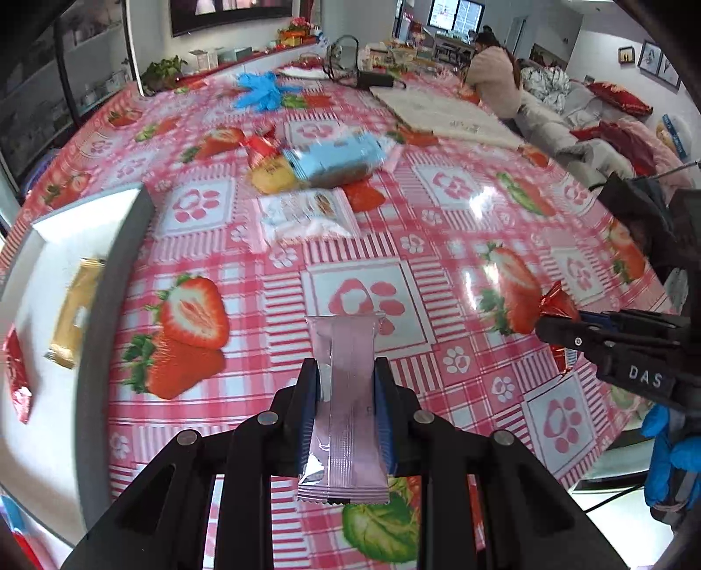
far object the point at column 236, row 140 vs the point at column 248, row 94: The point at column 248, row 94.
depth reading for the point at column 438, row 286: 7 inches.
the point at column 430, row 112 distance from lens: 13 inches.
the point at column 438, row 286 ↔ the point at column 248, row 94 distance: 16 inches.
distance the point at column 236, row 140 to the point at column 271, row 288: 9 inches.
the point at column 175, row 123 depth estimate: 12 inches.
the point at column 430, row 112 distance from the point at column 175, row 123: 16 inches.
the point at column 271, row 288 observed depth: 7 inches.
